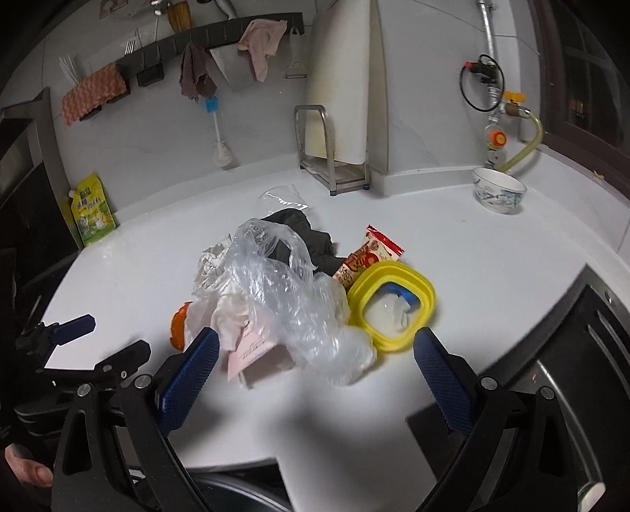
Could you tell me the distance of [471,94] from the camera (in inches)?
12.64

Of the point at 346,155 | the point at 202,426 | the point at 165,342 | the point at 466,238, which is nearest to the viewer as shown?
the point at 202,426

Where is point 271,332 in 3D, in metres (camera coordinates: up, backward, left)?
(-0.042, -0.155, 0.030)

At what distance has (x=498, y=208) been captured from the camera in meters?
0.341

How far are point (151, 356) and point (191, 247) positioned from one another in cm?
19.8

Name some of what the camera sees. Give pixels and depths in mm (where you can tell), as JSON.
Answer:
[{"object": "clear plastic bag", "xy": [291, 299]}, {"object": "bowl", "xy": [498, 191], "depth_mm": 313}, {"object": "yellow container", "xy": [393, 303], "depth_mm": 224}, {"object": "red snack wrapper", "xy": [366, 256], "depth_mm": 222}, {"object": "black sink", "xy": [582, 355]}]

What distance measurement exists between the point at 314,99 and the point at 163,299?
1.515 ft

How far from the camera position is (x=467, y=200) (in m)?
0.394

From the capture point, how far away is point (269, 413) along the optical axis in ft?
0.512

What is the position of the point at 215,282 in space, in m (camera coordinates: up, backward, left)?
(-0.011, -0.184, 0.081)

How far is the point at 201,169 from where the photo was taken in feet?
1.703

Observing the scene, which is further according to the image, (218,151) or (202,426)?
(218,151)

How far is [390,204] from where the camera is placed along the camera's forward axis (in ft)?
1.282

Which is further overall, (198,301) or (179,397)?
(198,301)

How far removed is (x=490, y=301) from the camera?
0.211 metres

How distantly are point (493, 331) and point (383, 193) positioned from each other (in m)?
0.307

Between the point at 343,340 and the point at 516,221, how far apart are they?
16.43 inches

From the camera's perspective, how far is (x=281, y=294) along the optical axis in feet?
0.497
